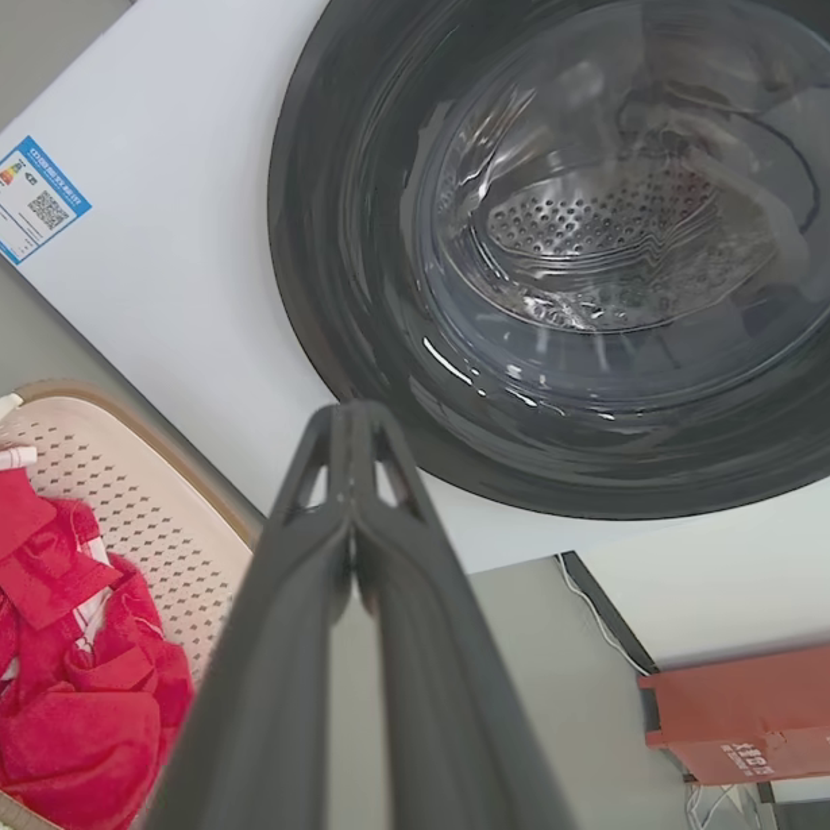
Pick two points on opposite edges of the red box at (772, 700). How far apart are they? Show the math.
True span: about 29.1 cm
Edge pixels: (766, 656), (784, 777)
Apparent span = sqrt((784 - 766)^2 + (777 - 656)^2) = 122 px
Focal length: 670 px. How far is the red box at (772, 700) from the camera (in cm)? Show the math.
Distance = focal length * true span / apparent span = 670 * 29.1 / 122 = 159.8 cm
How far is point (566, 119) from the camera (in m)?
0.47
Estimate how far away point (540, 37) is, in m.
0.42
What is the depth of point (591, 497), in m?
0.60
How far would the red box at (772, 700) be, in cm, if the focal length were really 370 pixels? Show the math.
Distance = focal length * true span / apparent span = 370 * 29.1 / 122 = 88.3 cm
